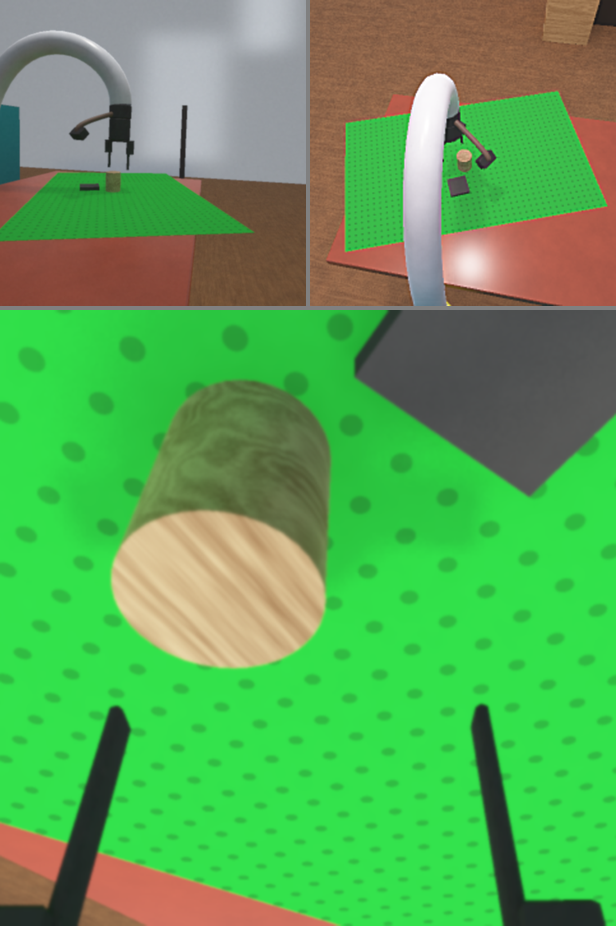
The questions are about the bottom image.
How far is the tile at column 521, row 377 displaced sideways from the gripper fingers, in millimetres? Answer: 49mm right
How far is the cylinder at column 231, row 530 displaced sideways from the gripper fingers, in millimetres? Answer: 10mm left
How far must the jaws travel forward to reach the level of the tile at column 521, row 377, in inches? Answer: 2.0in
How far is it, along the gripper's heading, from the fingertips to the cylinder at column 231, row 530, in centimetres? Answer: 0.7cm
